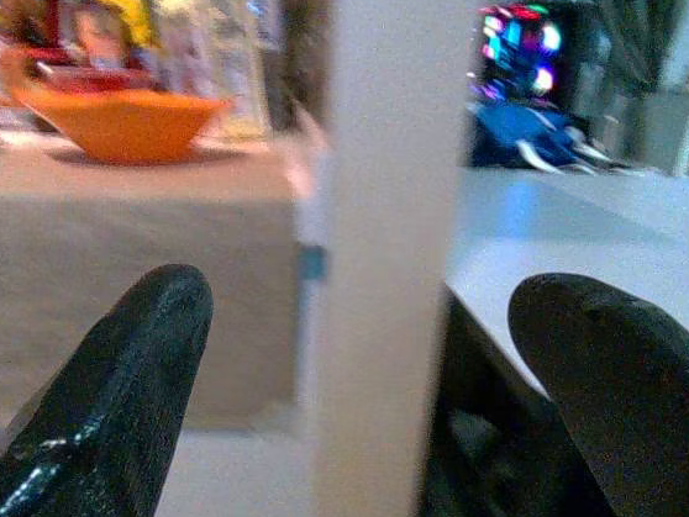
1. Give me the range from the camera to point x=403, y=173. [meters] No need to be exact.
0.34
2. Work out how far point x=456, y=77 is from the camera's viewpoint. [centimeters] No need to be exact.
32
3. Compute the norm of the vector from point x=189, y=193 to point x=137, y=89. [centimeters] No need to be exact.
32
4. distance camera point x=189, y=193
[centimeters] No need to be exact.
34
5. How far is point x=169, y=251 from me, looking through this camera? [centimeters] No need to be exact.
34
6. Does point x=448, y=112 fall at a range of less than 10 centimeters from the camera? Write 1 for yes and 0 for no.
0
